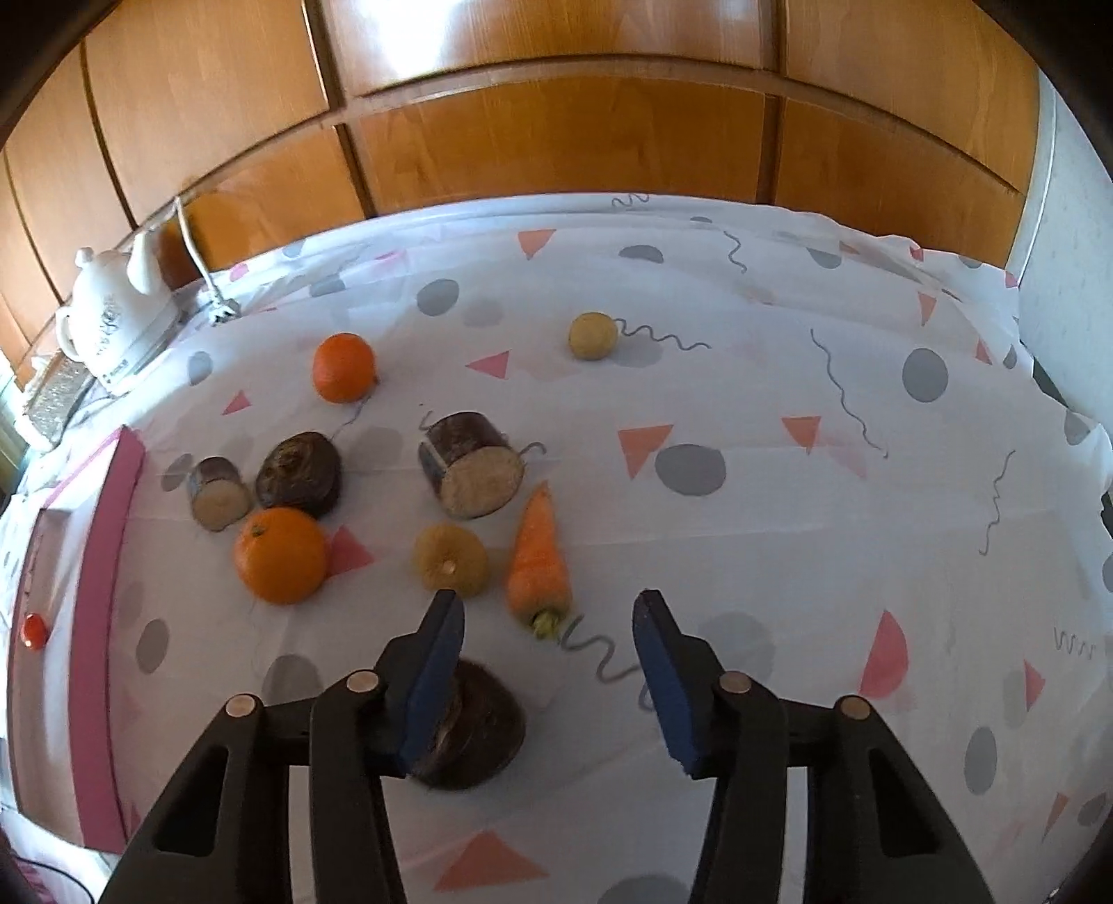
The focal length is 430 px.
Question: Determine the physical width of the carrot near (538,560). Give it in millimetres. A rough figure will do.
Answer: 19 millimeters.

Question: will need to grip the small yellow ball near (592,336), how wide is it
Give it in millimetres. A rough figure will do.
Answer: 27 millimeters.

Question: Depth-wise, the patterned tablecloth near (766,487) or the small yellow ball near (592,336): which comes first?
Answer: The patterned tablecloth.

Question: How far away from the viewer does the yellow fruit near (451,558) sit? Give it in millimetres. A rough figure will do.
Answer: 140 millimeters.

